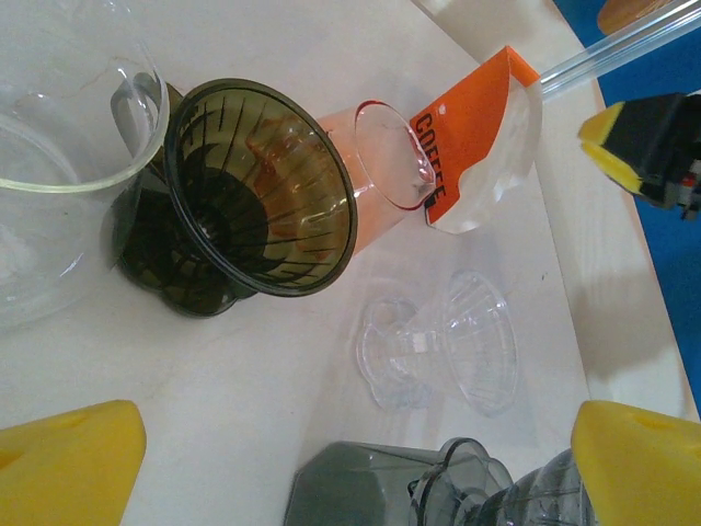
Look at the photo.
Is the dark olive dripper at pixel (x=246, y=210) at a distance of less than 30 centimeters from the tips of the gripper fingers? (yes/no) Yes.
